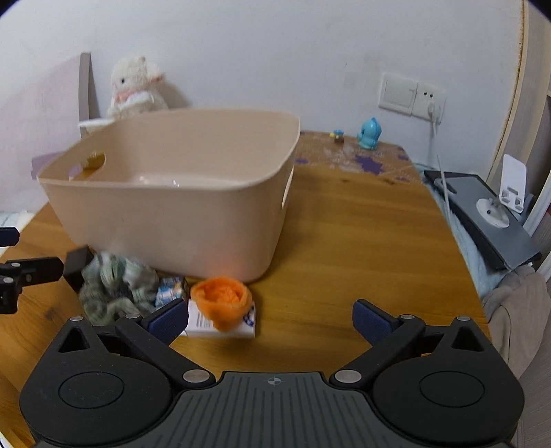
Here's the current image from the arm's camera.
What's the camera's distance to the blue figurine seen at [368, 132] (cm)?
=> 48.8 cm
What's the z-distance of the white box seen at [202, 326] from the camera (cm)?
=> 19.7 cm
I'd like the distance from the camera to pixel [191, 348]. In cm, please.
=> 19.8 cm
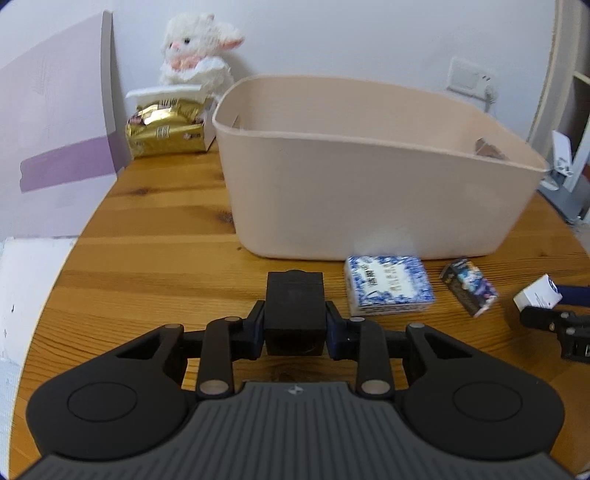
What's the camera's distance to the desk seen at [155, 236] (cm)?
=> 25.3 cm
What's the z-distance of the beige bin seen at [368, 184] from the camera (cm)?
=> 16.3 cm
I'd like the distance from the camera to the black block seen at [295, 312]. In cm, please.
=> 13.1 cm
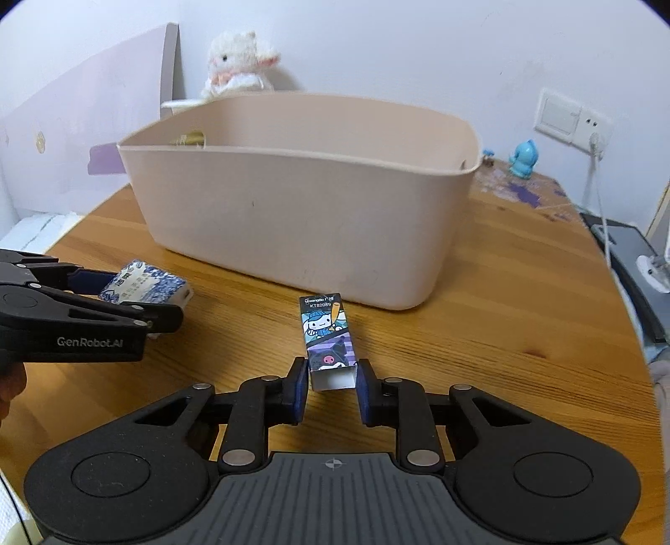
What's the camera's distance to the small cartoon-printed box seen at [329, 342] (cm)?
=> 14.8 cm
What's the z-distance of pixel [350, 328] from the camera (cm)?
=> 22.2 cm
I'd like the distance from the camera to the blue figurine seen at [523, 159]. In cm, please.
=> 43.9 cm
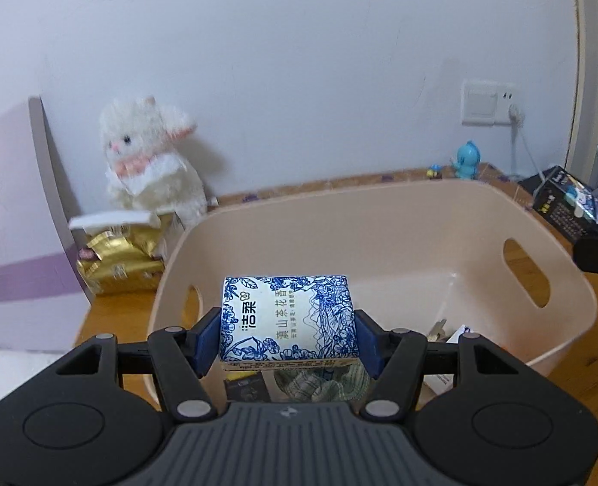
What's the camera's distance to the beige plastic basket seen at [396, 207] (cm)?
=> 29.8 cm
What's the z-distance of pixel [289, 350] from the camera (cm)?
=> 13.1 cm
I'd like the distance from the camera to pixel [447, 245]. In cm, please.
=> 32.2 cm
